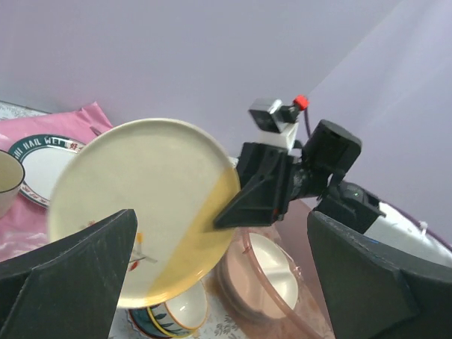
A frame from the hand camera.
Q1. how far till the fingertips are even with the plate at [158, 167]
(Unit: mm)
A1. The plate at [158, 167]: 126 millimetres.

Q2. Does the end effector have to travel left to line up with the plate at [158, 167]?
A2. yes

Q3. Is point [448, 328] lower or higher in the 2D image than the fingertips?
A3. In the 2D image, point [448, 328] appears lower than the fingertips.

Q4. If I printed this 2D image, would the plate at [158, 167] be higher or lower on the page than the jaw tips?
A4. In the 2D image, the plate at [158, 167] appears higher than the jaw tips.

